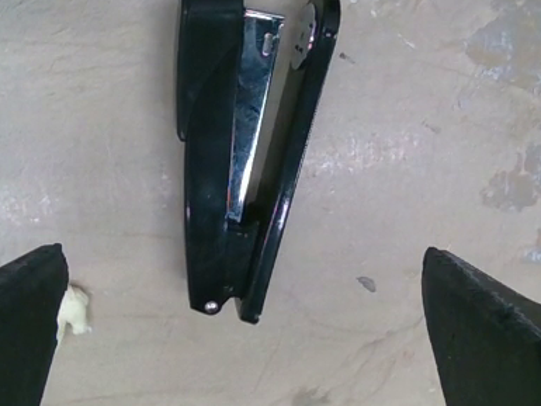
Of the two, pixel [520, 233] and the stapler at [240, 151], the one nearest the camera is the stapler at [240, 151].
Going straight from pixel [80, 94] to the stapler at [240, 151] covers 7.2cm.
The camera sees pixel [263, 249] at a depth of 27.1cm.
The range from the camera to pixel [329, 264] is 32.2cm.
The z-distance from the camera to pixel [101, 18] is 24.6cm.
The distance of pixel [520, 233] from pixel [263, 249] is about 16.7cm.
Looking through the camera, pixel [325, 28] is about 23.8cm away.
